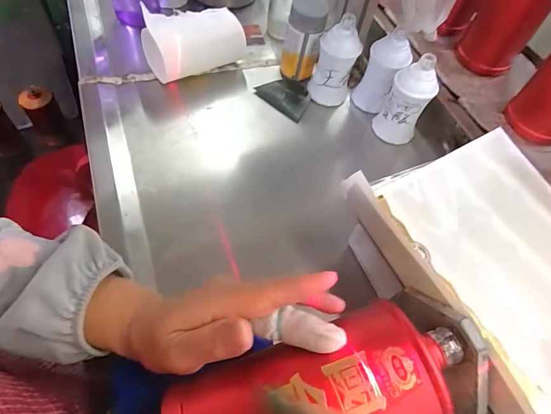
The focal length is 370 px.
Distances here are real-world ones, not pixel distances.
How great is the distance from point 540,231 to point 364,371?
294 millimetres

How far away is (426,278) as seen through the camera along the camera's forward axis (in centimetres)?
28.9

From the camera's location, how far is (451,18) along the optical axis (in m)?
0.608

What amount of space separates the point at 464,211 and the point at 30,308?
0.403 metres

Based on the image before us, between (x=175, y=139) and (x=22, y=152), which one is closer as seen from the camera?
(x=175, y=139)

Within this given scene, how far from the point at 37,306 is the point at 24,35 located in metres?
1.818

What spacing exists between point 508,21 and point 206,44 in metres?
0.430

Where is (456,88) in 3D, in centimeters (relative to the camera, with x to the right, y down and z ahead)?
(26.7, -17.5, 54.4)

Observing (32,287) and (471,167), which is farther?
(471,167)

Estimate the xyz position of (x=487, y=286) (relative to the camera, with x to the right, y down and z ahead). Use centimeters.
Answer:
(20.9, 7.8, 36.1)

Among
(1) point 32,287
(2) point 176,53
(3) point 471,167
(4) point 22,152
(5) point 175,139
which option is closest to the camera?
(1) point 32,287

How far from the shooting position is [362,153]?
0.596m

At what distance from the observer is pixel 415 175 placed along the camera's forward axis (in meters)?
0.394

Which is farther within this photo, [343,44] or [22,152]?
[22,152]

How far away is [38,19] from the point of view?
1560 millimetres

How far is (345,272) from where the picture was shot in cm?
40.3

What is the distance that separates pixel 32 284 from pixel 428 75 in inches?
17.79

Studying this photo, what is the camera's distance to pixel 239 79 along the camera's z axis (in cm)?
56.2

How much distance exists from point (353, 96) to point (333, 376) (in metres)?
0.439

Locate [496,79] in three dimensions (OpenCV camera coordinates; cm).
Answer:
(35.2, -20.4, 58.6)

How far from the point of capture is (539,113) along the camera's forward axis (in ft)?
1.626

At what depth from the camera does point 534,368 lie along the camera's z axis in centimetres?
32.3

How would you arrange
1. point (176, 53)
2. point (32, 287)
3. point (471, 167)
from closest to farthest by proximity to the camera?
point (32, 287), point (471, 167), point (176, 53)
